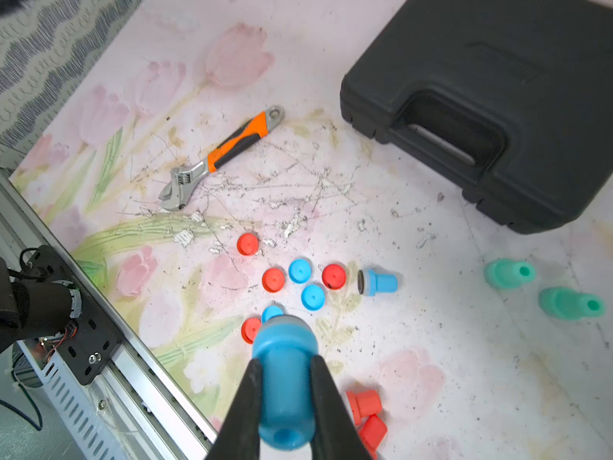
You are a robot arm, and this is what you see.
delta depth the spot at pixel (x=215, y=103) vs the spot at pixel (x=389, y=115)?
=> 10.5 centimeters
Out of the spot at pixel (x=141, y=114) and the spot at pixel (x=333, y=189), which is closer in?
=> The spot at pixel (x=333, y=189)
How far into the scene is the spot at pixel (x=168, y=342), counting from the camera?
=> 30.3 centimeters
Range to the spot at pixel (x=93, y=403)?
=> 29.4 centimeters
